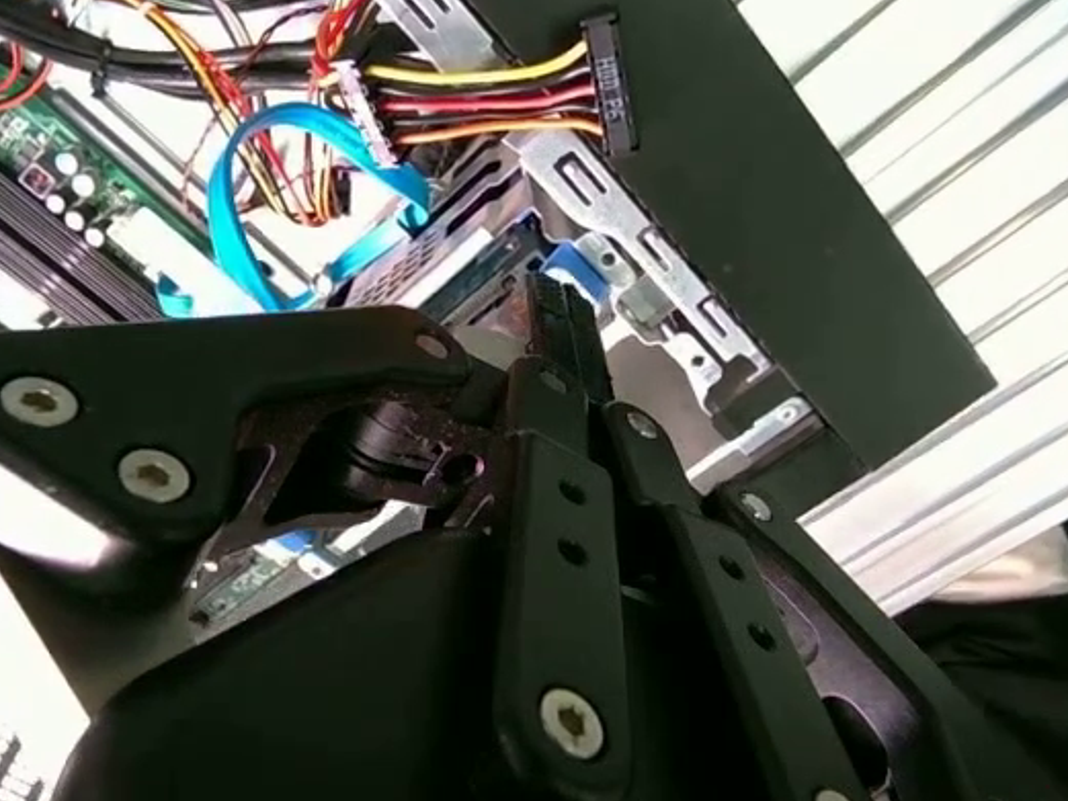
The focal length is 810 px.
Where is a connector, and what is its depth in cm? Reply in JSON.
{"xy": [603, 27], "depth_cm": 13.7}
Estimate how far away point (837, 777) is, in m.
0.072
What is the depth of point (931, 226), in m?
0.354
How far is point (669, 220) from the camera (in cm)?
17.0
